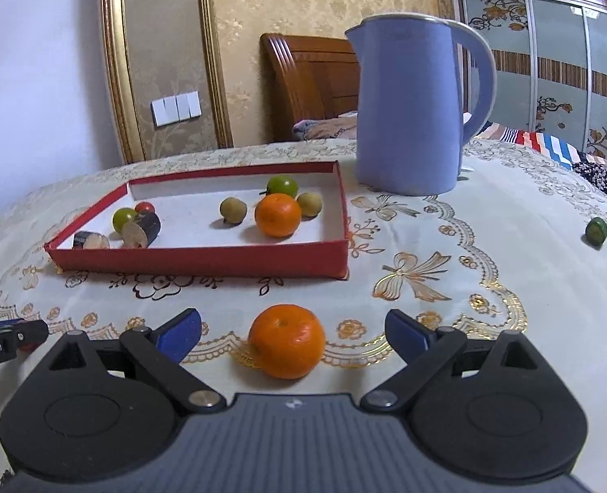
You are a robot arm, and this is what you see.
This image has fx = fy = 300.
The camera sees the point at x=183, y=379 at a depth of 6.2 centimeters.
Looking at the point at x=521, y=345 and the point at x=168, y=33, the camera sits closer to the point at x=521, y=345.
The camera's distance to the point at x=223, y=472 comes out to 3.8 centimeters.
